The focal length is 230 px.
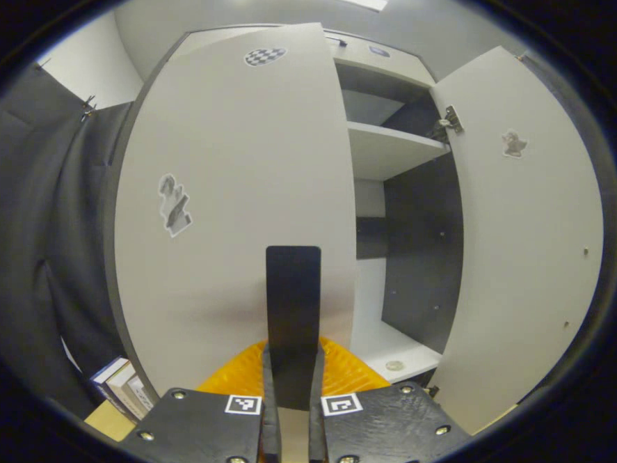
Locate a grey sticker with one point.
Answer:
(174, 204)

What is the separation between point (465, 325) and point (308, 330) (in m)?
0.167

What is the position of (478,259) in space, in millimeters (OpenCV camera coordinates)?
(154, 28, 156)

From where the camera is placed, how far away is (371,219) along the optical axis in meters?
0.324

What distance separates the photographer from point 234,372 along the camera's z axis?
0.082 m

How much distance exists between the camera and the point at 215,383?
0.229 feet

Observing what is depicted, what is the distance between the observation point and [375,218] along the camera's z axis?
1.067 feet

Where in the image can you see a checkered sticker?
(264,57)

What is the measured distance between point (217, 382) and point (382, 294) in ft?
0.966

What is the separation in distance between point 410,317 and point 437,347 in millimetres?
64

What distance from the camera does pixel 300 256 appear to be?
0.102 meters

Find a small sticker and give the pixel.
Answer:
(513, 143)

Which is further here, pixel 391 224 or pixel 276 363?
pixel 391 224

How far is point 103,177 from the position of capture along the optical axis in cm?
28.6

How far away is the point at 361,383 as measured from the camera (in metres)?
0.073

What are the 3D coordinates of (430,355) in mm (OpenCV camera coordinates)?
(139, 154, 183)

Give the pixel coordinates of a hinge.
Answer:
[448, 120]

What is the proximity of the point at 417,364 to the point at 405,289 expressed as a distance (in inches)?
4.69

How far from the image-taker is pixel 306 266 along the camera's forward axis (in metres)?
0.102

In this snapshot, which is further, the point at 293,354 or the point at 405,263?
the point at 405,263
